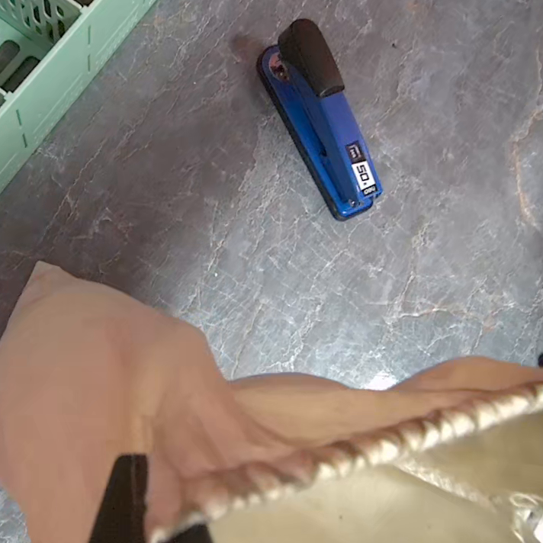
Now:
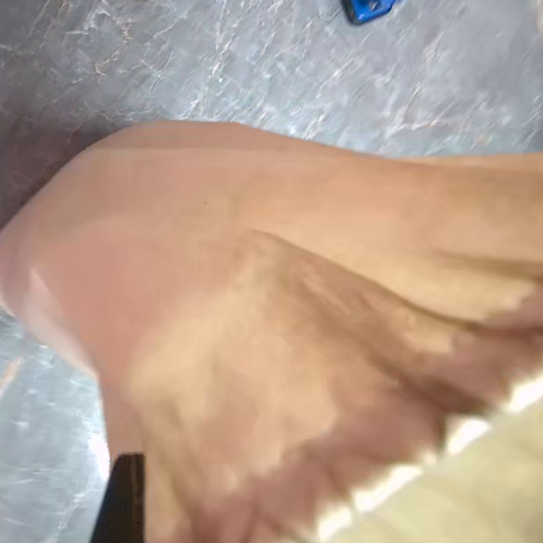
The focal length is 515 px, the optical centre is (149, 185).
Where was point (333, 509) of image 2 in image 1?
moved
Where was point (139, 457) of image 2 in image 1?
on the gripper
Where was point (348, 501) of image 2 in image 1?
moved
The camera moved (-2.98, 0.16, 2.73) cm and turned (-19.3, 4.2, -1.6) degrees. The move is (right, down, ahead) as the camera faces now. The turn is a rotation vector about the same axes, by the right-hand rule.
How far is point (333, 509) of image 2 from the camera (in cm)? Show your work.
Match in image 1: it moved, so can't triangulate
Estimated depth ≈ 6.3 cm
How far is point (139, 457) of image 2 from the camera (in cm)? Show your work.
Match in image 1: it moves with the camera, so can't triangulate
Estimated depth ≈ 9.1 cm
